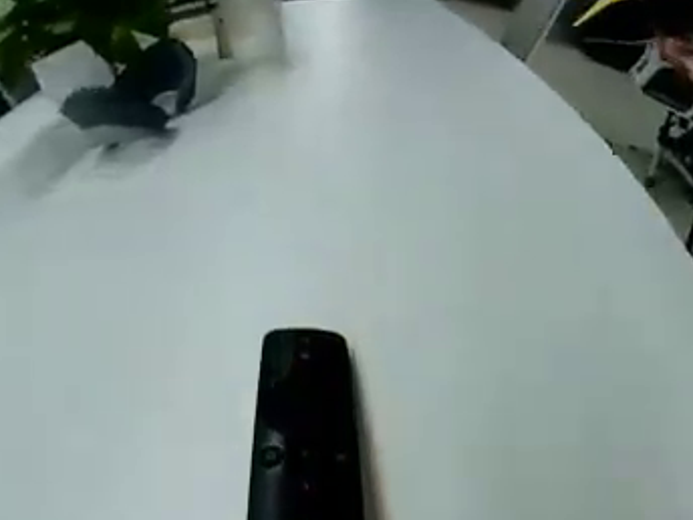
1. Along the viewing direction, how far away is the rounded table at (49,337), in centimeters? Tell me briefly.
21.1 cm or so.
2. Give me the difference in range between the pale cup at (248,19) and the remote at (307,496), the first being farther. Give it in centimeters. Tell me briefly.
42.0 cm farther.
3. checking depth order, point (488,119) or point (111,232) nearer the camera? Answer in a sentence.
That's point (111,232).
4. how far between the rounded table at (49,337) and the pale cup at (248,19)
Give it in centimeters. Tell me briefly.
~50.3 cm
